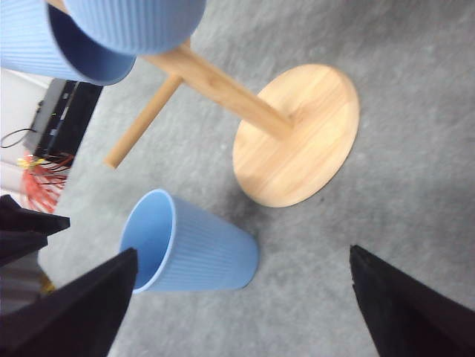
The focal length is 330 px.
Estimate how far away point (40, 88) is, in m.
1.978
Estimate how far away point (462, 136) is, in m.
0.229
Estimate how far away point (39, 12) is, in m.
0.206
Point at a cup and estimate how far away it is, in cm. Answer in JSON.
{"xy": [190, 251], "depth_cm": 25.9}
